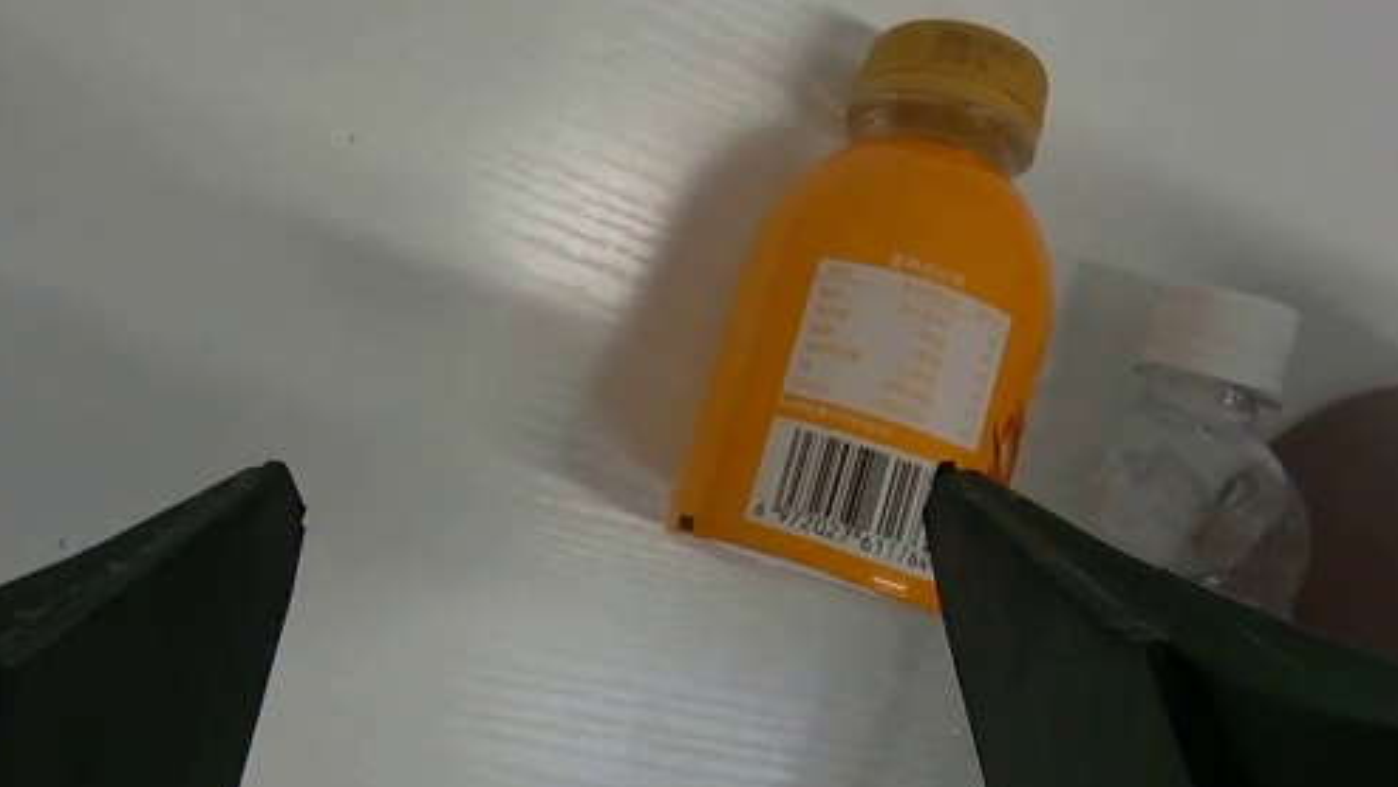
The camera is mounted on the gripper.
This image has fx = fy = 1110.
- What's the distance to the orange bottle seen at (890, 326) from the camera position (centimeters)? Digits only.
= 20.0
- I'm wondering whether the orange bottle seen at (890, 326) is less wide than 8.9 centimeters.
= Yes
